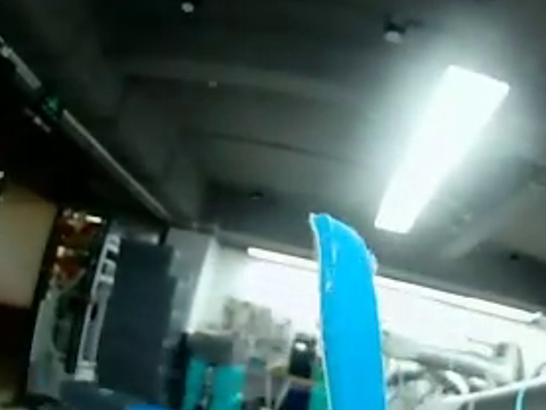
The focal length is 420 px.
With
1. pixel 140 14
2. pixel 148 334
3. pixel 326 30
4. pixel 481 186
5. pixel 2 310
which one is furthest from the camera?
pixel 2 310

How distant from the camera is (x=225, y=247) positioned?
464.4 centimetres

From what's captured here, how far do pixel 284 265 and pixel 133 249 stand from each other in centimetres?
262.3

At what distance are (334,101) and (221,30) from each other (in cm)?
91.7

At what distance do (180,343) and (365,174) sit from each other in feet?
7.119

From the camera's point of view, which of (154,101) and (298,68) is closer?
(298,68)

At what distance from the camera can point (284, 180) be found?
13.424 ft

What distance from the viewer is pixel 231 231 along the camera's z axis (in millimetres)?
4591

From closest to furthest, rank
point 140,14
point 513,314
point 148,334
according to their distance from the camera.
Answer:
point 148,334, point 140,14, point 513,314

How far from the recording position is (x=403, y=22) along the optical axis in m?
2.084

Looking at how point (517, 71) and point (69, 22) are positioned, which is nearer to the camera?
point (517, 71)

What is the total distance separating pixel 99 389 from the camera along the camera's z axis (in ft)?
5.250

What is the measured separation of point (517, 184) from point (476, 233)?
29.97 inches

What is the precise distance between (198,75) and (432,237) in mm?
2685

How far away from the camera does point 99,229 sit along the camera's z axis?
4.168 metres

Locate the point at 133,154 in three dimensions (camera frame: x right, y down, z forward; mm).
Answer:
(-1299, -509, 3713)

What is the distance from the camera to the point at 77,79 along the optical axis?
2.818 meters

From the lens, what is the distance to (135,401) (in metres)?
1.581

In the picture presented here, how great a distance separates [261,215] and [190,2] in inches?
104.46

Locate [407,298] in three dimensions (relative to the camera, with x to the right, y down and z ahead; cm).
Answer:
(140.6, 97.0, 413.9)

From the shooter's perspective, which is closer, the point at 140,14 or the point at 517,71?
the point at 517,71

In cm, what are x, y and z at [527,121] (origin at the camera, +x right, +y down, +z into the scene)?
(154.0, -61.4, 225.3)

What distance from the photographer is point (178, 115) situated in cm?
366.9
